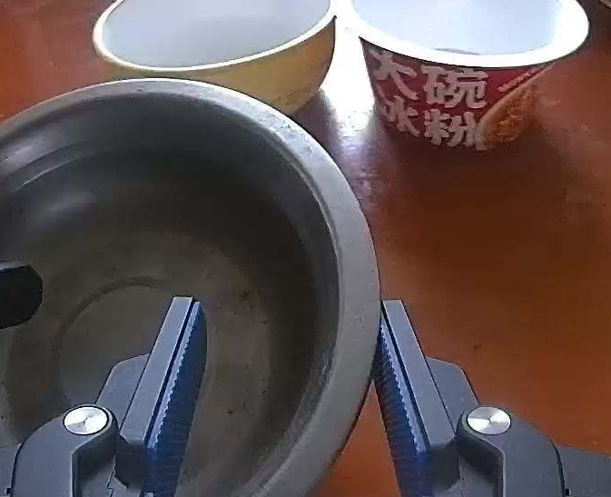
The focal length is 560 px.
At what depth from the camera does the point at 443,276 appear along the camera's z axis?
0.187 m

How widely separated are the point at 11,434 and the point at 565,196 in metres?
0.214

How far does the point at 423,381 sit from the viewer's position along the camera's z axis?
0.320 ft

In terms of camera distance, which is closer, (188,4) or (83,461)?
(83,461)

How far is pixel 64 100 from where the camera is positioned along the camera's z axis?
0.163 metres

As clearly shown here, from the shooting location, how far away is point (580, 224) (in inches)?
7.73

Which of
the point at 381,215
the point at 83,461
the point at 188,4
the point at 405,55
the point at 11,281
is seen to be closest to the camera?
the point at 83,461

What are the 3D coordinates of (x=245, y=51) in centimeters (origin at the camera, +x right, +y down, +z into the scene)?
(-3.1, -10.0, 27.2)

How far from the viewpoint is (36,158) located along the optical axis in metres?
0.163

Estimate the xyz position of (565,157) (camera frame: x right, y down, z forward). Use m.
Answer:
(0.112, -0.036, 0.221)

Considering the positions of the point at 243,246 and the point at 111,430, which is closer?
the point at 111,430

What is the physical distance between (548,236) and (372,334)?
4.47 inches

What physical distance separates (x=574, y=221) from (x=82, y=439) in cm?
18.5

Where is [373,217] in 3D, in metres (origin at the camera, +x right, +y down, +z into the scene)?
(0.025, -0.011, 0.207)

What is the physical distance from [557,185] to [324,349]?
0.142 m

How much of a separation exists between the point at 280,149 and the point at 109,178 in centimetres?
6.2

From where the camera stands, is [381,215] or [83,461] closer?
[83,461]

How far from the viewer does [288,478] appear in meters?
0.098

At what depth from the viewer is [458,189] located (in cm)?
21.3

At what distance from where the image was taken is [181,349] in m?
0.107

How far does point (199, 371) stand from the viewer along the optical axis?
0.375 feet

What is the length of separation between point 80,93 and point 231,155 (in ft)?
0.185

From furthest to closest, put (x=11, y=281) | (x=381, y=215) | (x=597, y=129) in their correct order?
(x=597, y=129)
(x=381, y=215)
(x=11, y=281)
